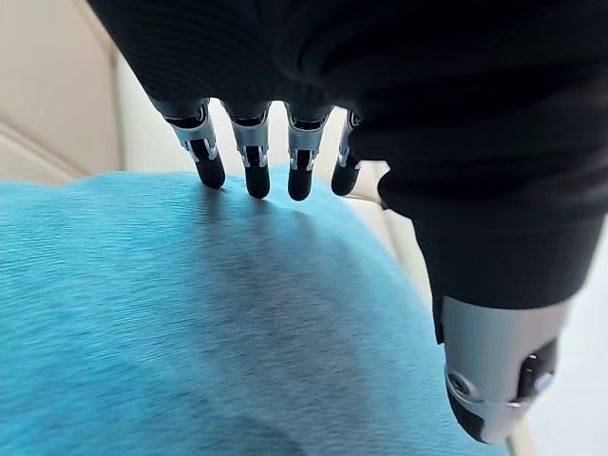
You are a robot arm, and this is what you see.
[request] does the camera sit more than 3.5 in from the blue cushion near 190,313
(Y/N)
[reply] Y.
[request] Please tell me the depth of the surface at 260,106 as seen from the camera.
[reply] About 4.4 in.
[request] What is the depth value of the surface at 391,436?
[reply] About 5.4 in.
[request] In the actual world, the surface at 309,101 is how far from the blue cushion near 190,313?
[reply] About 3.9 in.
